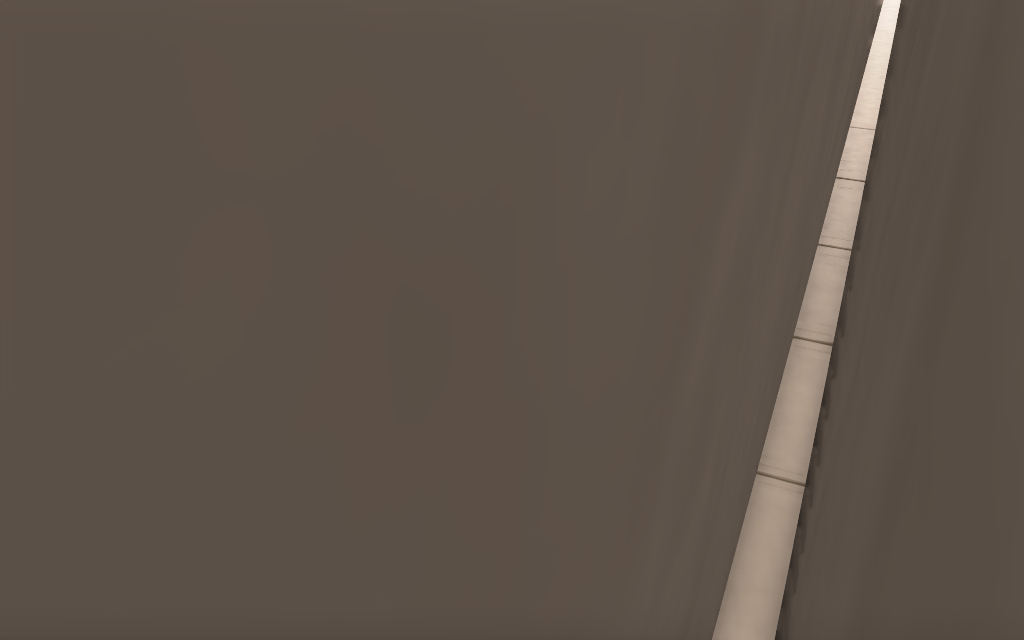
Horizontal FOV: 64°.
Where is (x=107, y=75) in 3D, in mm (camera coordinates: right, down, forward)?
(-35, -21, 72)

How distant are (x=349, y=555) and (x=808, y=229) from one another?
162.7 centimetres

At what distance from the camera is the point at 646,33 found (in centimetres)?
23.1

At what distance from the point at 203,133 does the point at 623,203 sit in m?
0.176

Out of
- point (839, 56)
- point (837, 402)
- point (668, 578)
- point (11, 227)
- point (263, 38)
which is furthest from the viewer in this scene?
point (839, 56)

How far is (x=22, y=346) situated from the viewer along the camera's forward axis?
0.230 feet

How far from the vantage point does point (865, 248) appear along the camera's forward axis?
50.37 inches

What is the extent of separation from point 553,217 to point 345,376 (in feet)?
0.277

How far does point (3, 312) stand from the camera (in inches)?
2.67

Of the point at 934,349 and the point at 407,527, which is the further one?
the point at 934,349

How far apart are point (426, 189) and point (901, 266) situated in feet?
1.519

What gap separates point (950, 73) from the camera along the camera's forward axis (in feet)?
1.563

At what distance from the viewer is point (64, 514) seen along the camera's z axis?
0.078 metres

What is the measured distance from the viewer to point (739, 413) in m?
0.900

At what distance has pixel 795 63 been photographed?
65.8 centimetres

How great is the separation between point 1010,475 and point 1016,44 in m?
0.171

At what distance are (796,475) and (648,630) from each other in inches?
52.96

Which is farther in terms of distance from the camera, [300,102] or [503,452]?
[503,452]

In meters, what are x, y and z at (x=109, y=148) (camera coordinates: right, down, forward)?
(-0.036, -0.015, 0.074)

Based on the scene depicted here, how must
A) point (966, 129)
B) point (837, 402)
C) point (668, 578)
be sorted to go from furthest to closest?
point (837, 402), point (668, 578), point (966, 129)

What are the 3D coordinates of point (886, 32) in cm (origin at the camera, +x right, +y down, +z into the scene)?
(209.8, -161.0, 463.1)

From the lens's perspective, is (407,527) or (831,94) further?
(831,94)

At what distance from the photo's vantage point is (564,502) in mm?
257
